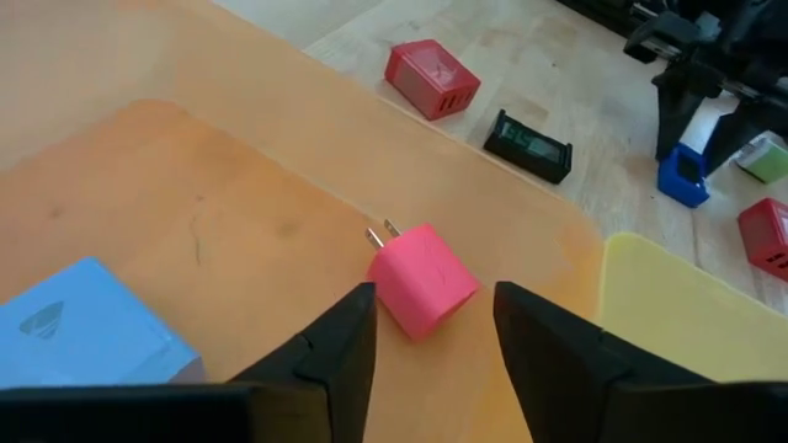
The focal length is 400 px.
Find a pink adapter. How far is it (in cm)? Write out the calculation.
Pixel: (420, 279)
Opposite edges: (386, 242), (448, 315)
Apparent size = sqrt((448 - 386)^2 + (315 - 242)^2) = 96 px
Physical size: about 4.1 cm
Distance = focal length * physical size / apparent size = 400 * 4.1 / 96 = 17.1 cm
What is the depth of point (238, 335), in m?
0.17
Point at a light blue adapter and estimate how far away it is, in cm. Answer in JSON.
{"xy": [85, 326], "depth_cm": 12.7}
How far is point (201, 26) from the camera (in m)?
0.20
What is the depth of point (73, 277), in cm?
13.5
